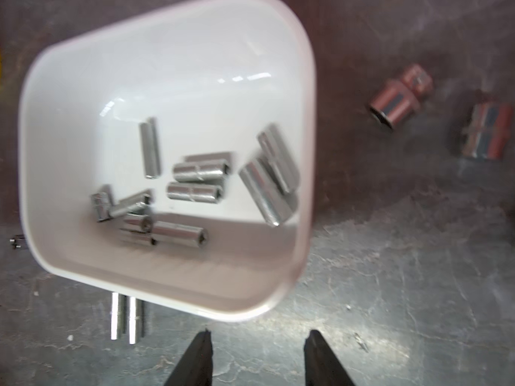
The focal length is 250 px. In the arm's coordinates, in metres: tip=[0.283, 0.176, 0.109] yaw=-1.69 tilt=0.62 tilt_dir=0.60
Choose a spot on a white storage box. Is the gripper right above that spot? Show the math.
White storage box: at (207, 64)
Spot straight below the gripper: (313, 278)
Error right in the picture ≈ -0.073 m
Error up in the picture ≈ 0.146 m
Picture right, in the arm's axes = (cos(yaw), sin(yaw)) = (cos(-1.69), sin(-1.69)) = (-0.119, -0.993)
Picture up, in the arm's axes = (-sin(yaw), cos(yaw)) = (0.993, -0.119)
Move = error right × picture right + error up × picture up = -0.073 × (-0.119, -0.993) + 0.146 × (0.993, -0.119) = (0.154, 0.055) m
New position = tip + move = (0.283, 0.176) + (0.154, 0.055) = (0.437, 0.231) m
Distance to move = √(0.154² + 0.055²) = 0.164 m
Lined up (within 0.02 m)? 0.164 ≥ 0.02, so no
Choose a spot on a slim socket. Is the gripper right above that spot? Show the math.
Slim socket: at (272, 204)
Spot straight below the gripper: (313, 278)
Error right in the picture ≈ -0.025 m
Error up in the picture ≈ 0.049 m
Picture right, in the arm's axes = (cos(yaw), sin(yaw)) = (cos(-1.69), sin(-1.69)) = (-0.119, -0.993)
Picture up, in the arm's axes = (-sin(yaw), cos(yaw)) = (0.993, -0.119)
Move = error right × picture right + error up × picture up = -0.025 × (-0.119, -0.993) + 0.049 × (0.993, -0.119) = (0.052, 0.019) m
New position = tip + move = (0.283, 0.176) + (0.052, 0.019) = (0.335, 0.195) m
Distance to move = √(0.052² + 0.019²) = 0.055 m
Lined up (within 0.02 m)? 0.055 ≥ 0.02, so no
